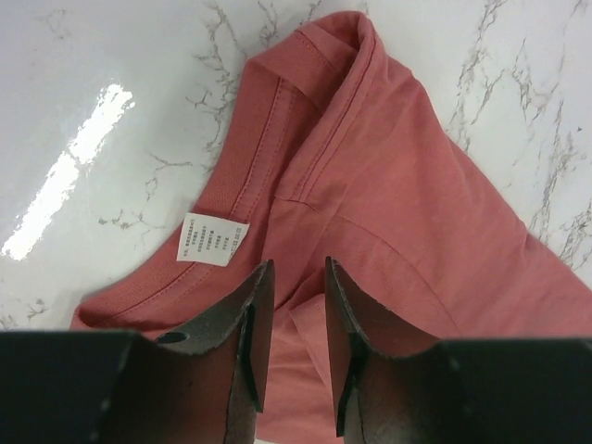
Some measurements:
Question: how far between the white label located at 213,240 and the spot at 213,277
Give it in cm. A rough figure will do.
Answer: 2 cm

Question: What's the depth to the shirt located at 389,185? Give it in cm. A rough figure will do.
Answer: 21 cm

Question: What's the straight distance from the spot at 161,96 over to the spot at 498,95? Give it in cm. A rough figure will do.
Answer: 20 cm

